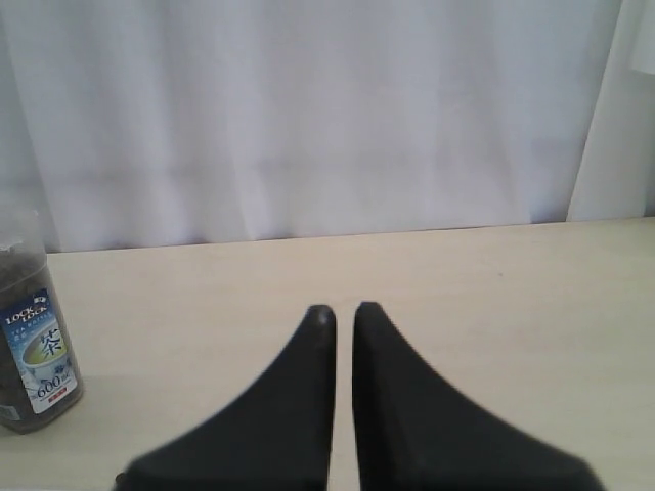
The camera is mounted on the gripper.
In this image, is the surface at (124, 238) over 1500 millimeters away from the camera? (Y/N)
N
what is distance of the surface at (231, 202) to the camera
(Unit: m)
I'd say 0.705 meters.
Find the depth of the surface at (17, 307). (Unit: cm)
37.5 centimeters or so.
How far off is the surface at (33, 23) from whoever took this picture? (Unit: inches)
Around 24.2 inches.
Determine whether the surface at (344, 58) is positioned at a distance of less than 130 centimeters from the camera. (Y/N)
Y
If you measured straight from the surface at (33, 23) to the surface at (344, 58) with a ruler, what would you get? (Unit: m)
Approximately 0.378 meters.
